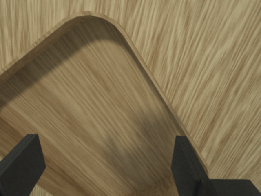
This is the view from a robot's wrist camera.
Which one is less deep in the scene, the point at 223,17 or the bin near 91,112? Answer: point at 223,17
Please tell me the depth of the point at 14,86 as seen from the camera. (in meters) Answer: 0.23
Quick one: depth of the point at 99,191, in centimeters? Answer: 32
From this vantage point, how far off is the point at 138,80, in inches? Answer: 9
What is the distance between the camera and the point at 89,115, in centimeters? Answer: 25
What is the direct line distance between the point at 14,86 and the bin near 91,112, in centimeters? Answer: 12
